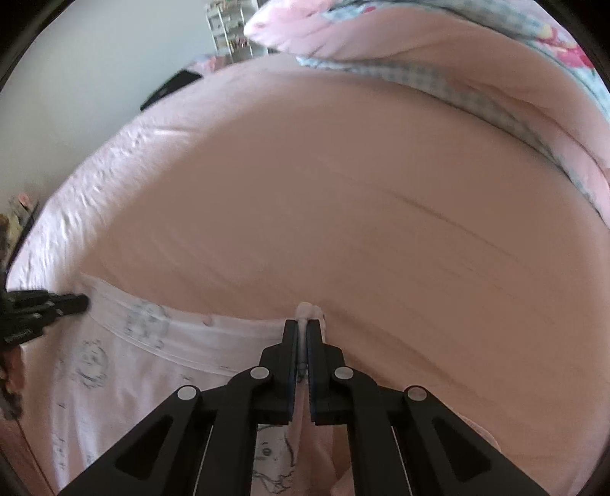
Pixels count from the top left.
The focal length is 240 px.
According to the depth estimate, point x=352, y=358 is 15.9 cm from the camera.
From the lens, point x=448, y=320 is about 16.0 cm away.
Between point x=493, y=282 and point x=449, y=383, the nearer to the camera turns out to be point x=449, y=383.
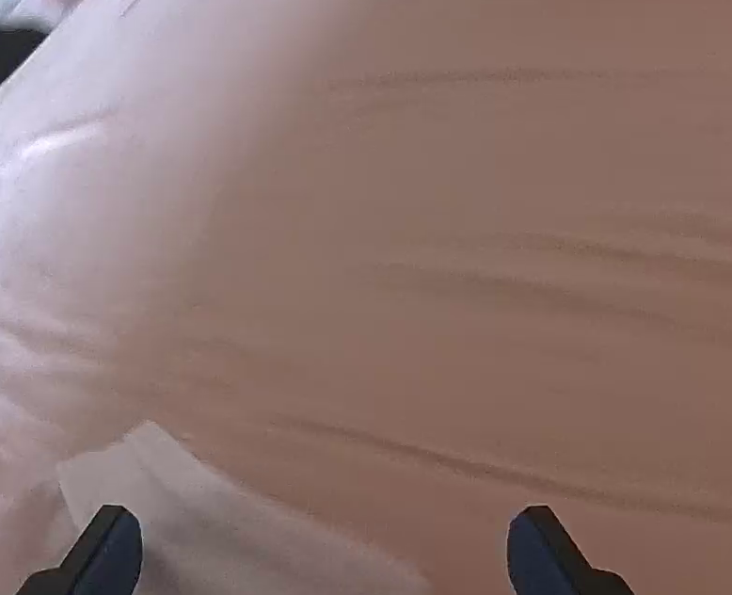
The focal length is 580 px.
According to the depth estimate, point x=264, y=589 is 16.7 cm from the camera.
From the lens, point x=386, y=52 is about 33.2 cm away.
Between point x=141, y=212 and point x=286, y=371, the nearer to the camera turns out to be point x=286, y=371.
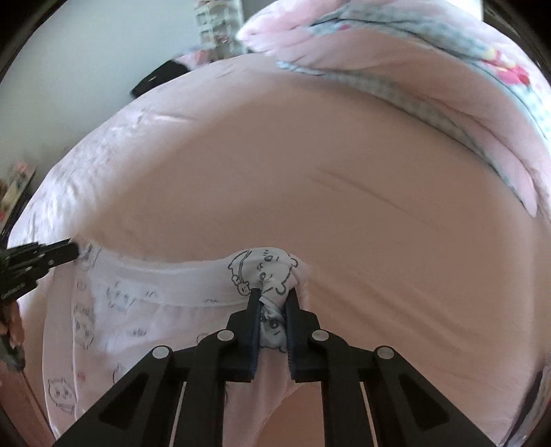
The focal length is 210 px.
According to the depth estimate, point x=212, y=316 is 14.0 cm from the camera.
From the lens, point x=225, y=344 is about 6.9 cm away.
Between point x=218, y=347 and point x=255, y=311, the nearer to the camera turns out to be point x=218, y=347.
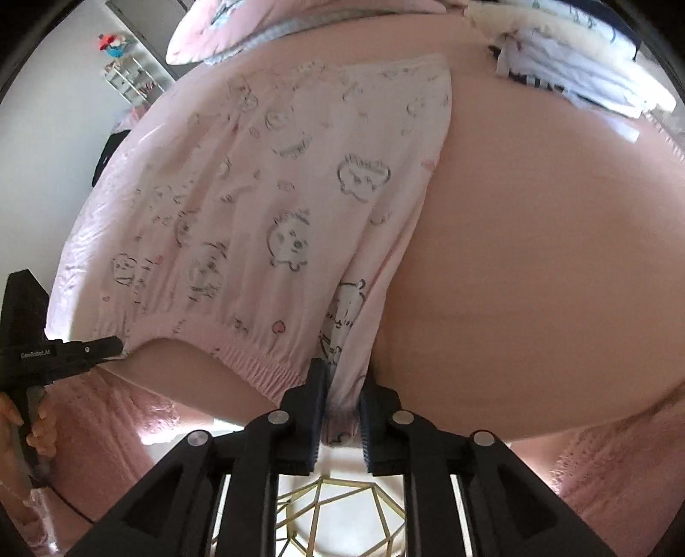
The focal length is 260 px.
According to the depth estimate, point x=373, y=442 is 7.3 cm from the camera.
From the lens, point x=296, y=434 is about 7.3 cm away.
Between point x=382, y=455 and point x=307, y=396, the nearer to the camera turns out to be point x=382, y=455.
